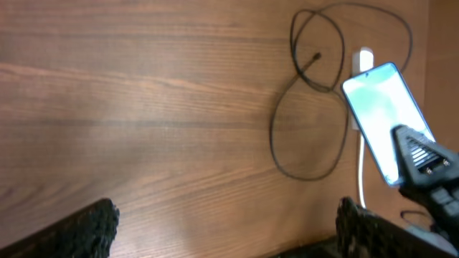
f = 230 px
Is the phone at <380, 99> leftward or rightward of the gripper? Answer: Right.
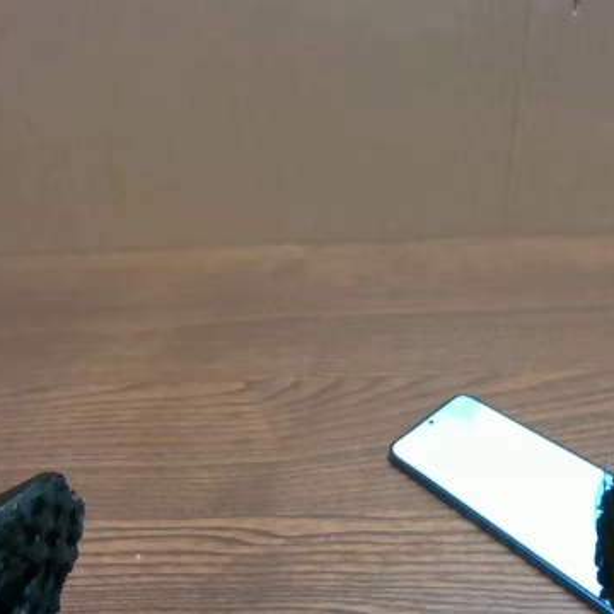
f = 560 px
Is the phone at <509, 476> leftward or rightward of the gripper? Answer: Right.
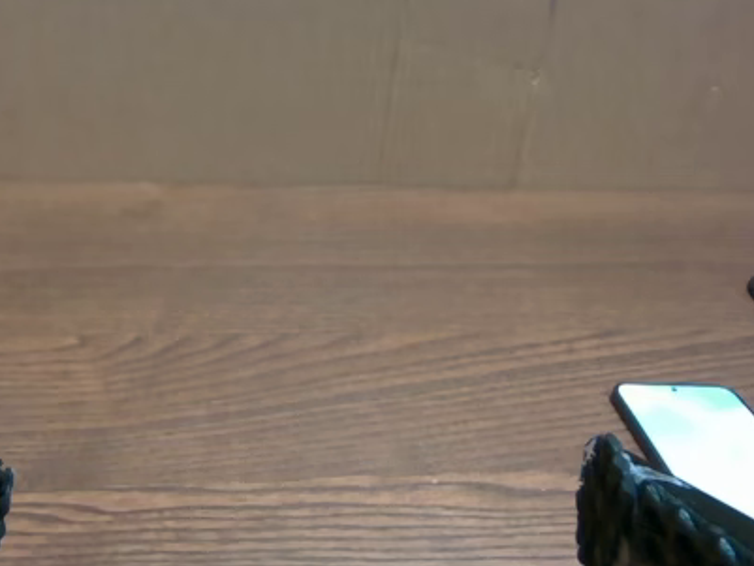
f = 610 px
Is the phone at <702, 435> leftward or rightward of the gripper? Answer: Right.
